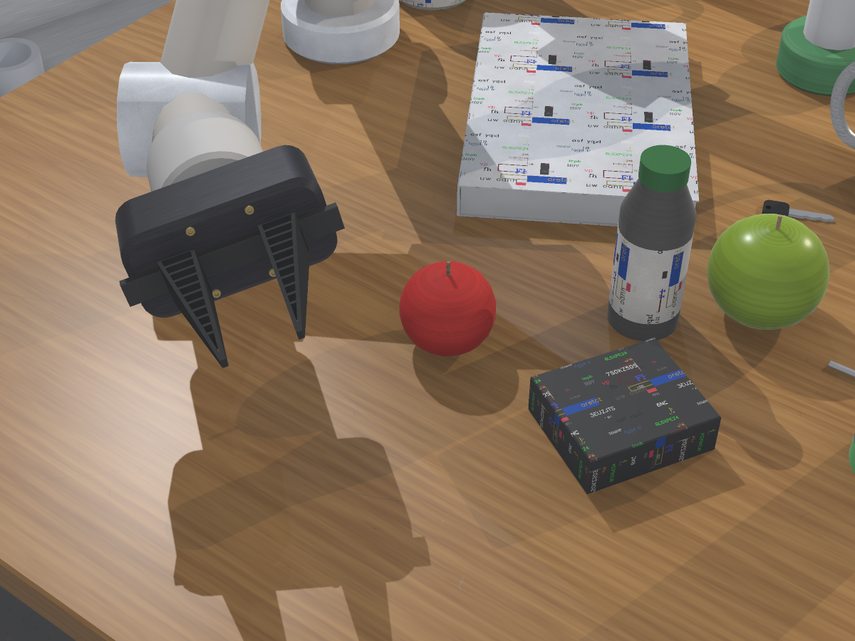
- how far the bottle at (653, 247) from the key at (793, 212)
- Approx. 197 mm.
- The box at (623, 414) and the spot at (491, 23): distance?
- Approx. 458 mm.
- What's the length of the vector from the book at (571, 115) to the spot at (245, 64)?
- Approx. 263 mm.
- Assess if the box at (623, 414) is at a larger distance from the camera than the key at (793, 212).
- No.
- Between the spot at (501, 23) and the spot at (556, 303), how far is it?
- Approx. 325 mm.
